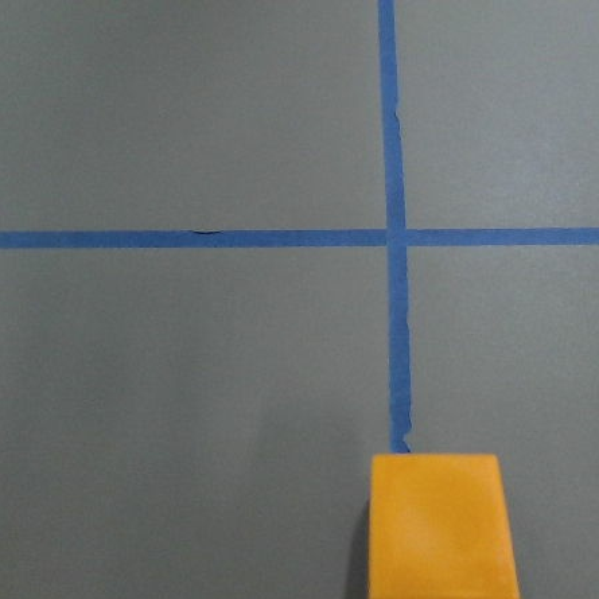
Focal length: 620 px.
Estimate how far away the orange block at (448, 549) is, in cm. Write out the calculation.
Actual size ~ 3.8 cm
Opposite edges: (370, 549), (512, 549)
Size in the image = 512 - 370 = 142 px
Distance = focal length * actual size / size in the image = 620 * 3.8 / 142 = 16.6 cm
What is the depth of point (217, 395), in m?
0.28
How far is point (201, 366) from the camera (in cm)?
28.2
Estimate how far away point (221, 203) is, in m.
0.32
